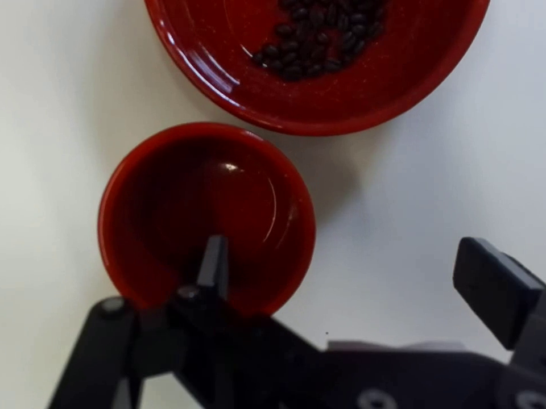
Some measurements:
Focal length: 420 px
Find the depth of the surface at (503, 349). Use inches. about 11.3 inches
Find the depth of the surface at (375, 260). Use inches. about 10.8 inches
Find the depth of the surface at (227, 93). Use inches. about 7.7 inches
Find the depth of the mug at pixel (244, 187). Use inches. about 9.0 inches
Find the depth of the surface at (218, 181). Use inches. about 9.0 inches
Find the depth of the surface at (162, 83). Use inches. about 10.0 inches
